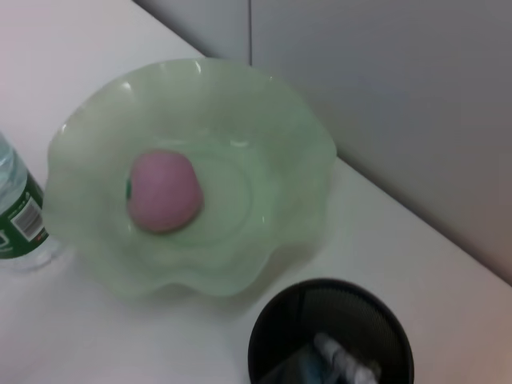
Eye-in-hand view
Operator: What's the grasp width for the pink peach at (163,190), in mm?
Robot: 57 mm.
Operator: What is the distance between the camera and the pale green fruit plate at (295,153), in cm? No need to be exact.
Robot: 40 cm.
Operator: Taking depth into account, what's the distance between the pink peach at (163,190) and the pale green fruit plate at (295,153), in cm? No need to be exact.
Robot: 11 cm.
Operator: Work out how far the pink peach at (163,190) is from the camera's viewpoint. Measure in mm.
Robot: 360 mm.
